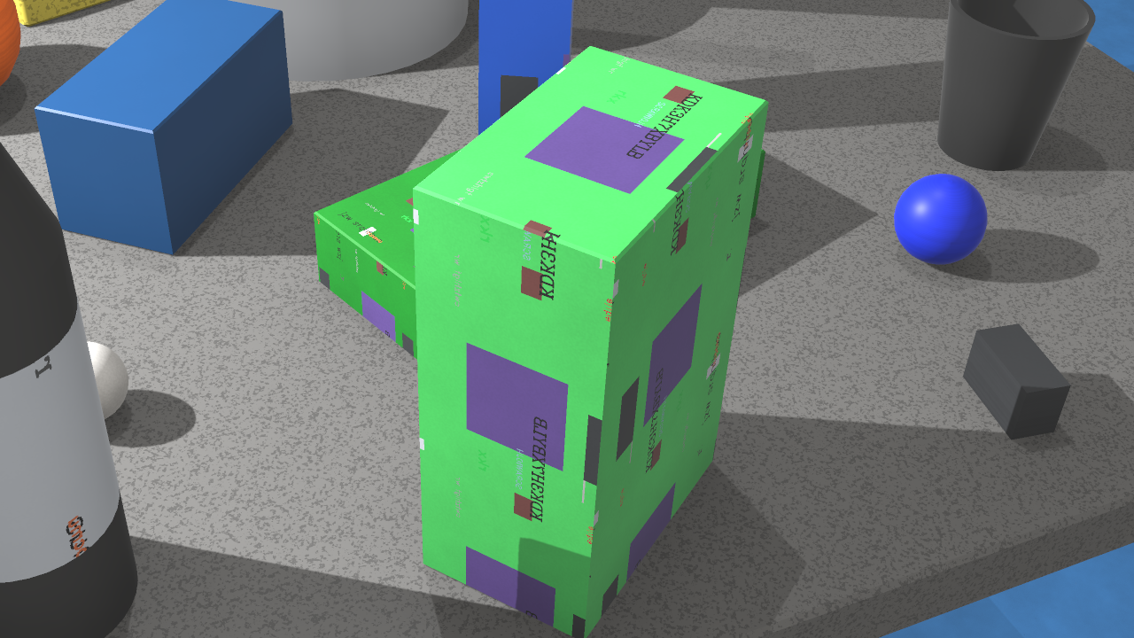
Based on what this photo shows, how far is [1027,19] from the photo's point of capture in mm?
686

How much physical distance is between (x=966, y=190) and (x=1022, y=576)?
17.4 centimetres

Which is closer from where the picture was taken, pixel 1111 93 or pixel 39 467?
pixel 39 467

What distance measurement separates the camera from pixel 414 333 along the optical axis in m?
0.546

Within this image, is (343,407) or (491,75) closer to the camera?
(343,407)

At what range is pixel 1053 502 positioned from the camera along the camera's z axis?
0.508 meters

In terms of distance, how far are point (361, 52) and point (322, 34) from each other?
2.3 centimetres

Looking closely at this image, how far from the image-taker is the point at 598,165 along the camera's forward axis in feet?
1.274

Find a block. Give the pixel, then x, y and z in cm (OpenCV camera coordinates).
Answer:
(1015, 381), at (16.9, 2.4, 52.5)

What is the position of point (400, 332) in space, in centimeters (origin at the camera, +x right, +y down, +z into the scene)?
(-6.6, 0.5, 55.4)

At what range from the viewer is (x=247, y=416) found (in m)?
0.524

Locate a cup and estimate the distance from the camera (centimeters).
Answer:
[1005,75], 64.5 centimeters

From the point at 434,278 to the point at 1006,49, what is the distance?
1.178ft

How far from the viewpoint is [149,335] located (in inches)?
21.98

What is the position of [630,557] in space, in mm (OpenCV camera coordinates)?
(21, 79, 463)

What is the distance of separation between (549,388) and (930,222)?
0.267 meters

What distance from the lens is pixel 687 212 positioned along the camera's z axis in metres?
0.390

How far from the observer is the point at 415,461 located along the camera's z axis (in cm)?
51.0

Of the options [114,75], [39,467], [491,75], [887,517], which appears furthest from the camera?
[491,75]
